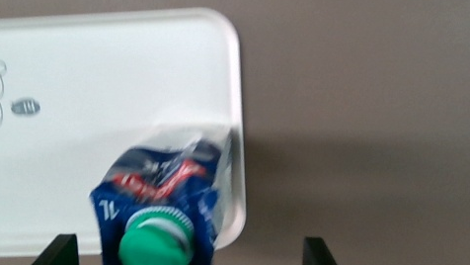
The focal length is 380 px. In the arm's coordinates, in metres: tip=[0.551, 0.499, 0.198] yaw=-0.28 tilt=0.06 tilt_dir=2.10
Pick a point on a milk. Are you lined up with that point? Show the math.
Milk: at (161, 248)
Spot straight below the gripper: (196, 239)
Error right in the picture ≈ -0.013 m
Error up in the picture ≈ -0.001 m
Picture right, in the arm's axes = (cos(yaw), sin(yaw)) = (cos(-0.28), sin(-0.28)) = (0.961, -0.276)
Picture up, in the arm's axes = (-sin(yaw), cos(yaw)) = (0.276, 0.961)
Move = error right × picture right + error up × picture up = -0.013 × (0.961, -0.276) + (-0.001) × (0.276, 0.961) = (-0.013, 0.003) m
Goal = tip + move = (0.551, 0.499) + (-0.013, 0.003) = (0.538, 0.502) m
Distance to move = √((-0.013)² + 0.003²) = 0.013 m
Lined up (within 0.02 m)? 0.013 < 0.02, so yes
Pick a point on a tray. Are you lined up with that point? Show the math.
Tray: at (70, 126)
Spot straight below the gripper: (196, 239)
Error right in the picture ≈ -0.136 m
Error up in the picture ≈ 0.029 m
Picture right, in the arm's axes = (cos(yaw), sin(yaw)) = (cos(-0.28), sin(-0.28)) = (0.961, -0.276)
Picture up, in the arm's axes = (-sin(yaw), cos(yaw)) = (0.276, 0.961)
Move = error right × picture right + error up × picture up = -0.136 × (0.961, -0.276) + 0.029 × (0.276, 0.961) = (-0.123, 0.065) m
Goal = tip + move = (0.551, 0.499) + (-0.123, 0.065) = (0.428, 0.564) m
Distance to move = √((-0.123)² + 0.065²) = 0.139 m
Lined up (within 0.02 m)? 0.139 ≥ 0.02, so no
